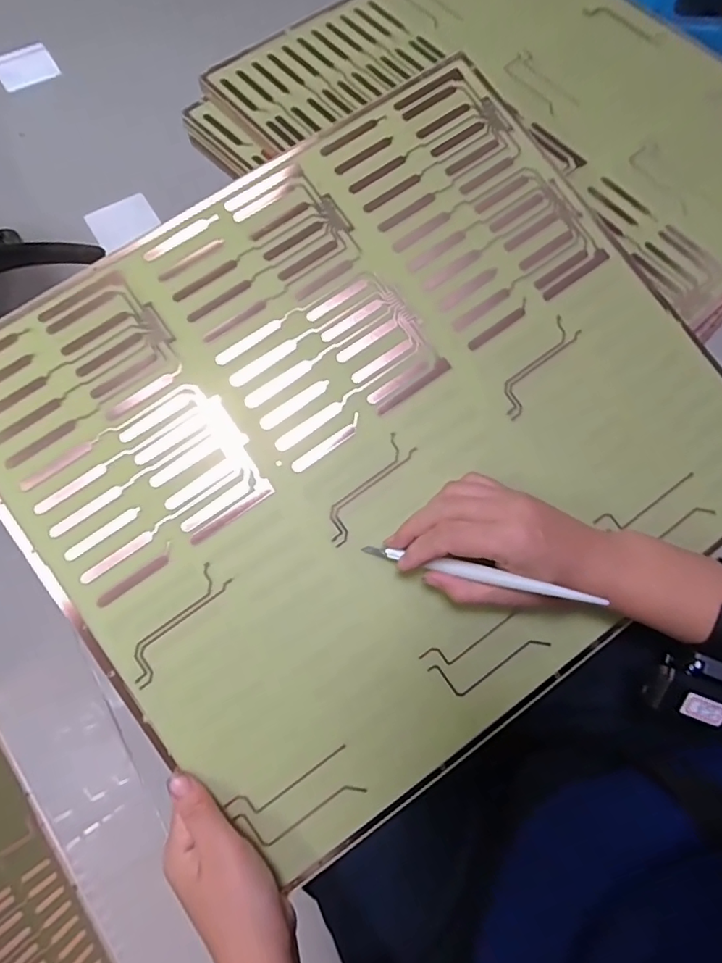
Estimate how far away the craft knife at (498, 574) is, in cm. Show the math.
Edges: (368, 546), (606, 606)
True size across the view ≈ 15.5 cm
Apparent size = √((606 - 368)² + (606 - 546)²) = 245 px
Focal length ≈ 510 px
Depth = focal length · true size / apparent size = 510 · 15.5 / 245 = 32.3 cm
